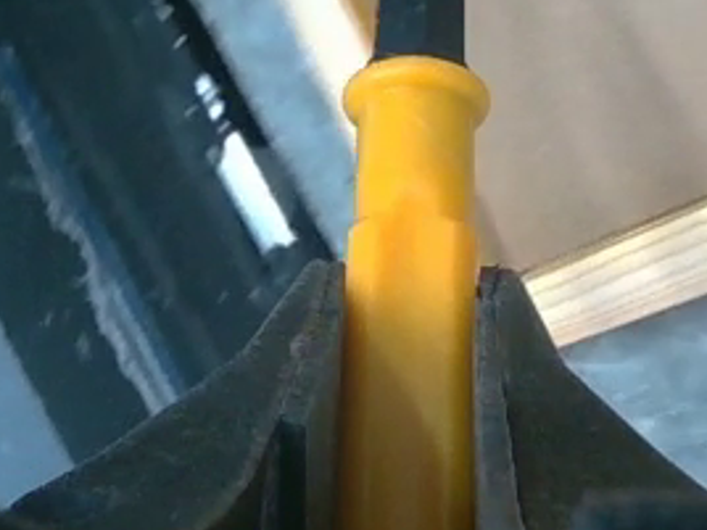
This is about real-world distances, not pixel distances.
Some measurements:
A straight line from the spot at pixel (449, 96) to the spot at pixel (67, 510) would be 8.2 centimeters long.
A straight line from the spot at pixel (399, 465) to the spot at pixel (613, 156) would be 11.5 centimeters long.
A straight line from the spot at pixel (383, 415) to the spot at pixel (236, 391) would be 2.4 centimeters long.
